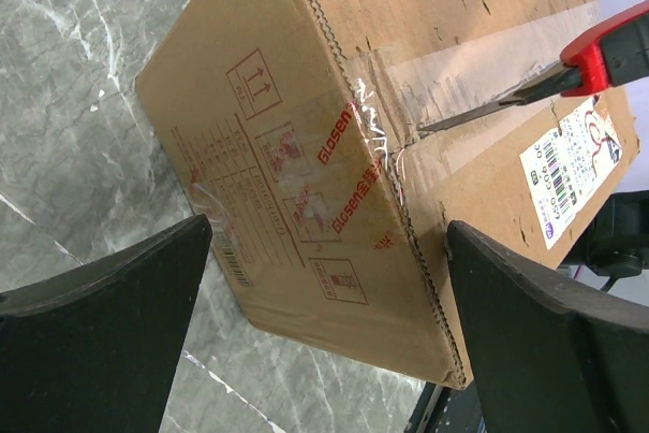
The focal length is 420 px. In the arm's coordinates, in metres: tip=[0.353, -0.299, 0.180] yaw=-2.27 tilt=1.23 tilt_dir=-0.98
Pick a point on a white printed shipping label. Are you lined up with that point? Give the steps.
White printed shipping label: pixel (571, 161)
Going straight down, the gripper lands at: (181, 251)
Gap right in the image ≈ 0.149 m
Gap up in the image ≈ 0.047 m
Image right, in the arm's axes = (cos(yaw), sin(yaw)) = (cos(-2.27), sin(-2.27)) = (-0.644, -0.765)
Image up, in the arm's axes = (-sin(yaw), cos(yaw)) = (0.765, -0.644)
Move = gap right × image right + gap up × image up = 0.149 × (-0.644, -0.765) + 0.047 × (0.765, -0.644) = (-0.060, -0.144) m
Goal = tip + move = (0.353, -0.299) + (-0.060, -0.144) = (0.293, -0.443) m
Length of the move = √((-0.060)² + (-0.144)²) = 0.156 m
Lined up (within 0.02 m)? 0.156 ≥ 0.02, so no
